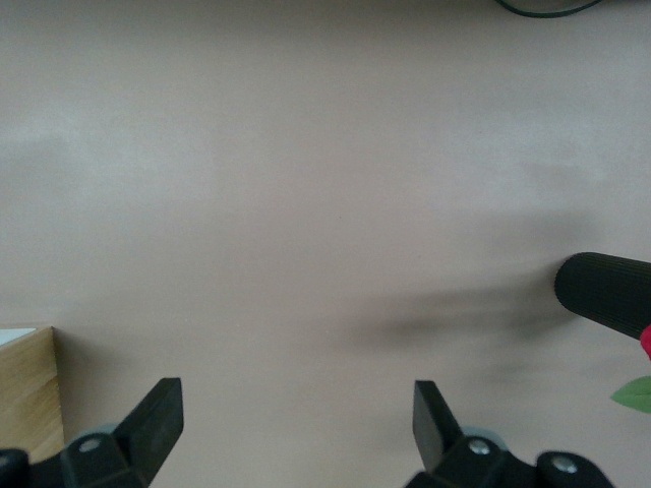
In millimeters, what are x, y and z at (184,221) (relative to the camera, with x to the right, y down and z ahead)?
(-205, -35, 560)

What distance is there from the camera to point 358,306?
0.585 m

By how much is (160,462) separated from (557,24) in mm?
682

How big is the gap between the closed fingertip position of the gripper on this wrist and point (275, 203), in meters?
0.421

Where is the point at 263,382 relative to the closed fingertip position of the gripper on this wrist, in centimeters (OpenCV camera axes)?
(-8.6, 14.8, 43.0)

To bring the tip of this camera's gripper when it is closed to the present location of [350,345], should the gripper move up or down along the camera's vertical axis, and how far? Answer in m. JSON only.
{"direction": "down", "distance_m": 0.090}

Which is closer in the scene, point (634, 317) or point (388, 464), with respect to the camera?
point (634, 317)

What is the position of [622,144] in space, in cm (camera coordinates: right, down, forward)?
(43.1, -14.8, 57.1)

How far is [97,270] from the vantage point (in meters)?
0.563

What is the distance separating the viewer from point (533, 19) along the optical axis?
54.6 centimetres

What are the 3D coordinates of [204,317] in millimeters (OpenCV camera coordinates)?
(-181, 106, 578)

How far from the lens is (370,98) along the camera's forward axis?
0.550 metres

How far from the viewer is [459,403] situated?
2.001 feet

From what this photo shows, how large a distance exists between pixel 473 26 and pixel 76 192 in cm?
60.2

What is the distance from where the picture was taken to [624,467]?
63.4 cm

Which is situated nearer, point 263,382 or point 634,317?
point 634,317

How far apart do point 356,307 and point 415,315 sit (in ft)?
0.295

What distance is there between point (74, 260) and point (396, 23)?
1.848ft

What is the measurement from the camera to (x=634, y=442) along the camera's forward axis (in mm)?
629

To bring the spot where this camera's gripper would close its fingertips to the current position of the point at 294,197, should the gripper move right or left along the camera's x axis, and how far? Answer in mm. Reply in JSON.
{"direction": "left", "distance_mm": 37}

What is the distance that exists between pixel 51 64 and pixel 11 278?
0.304 meters

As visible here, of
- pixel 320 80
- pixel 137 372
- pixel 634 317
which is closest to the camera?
pixel 634 317

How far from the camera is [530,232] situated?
0.582 meters

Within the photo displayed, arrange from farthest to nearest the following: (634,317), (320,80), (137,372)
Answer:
(137,372)
(320,80)
(634,317)

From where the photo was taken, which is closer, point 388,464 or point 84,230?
point 84,230

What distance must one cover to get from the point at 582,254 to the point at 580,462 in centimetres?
58.1

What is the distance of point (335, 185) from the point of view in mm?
562
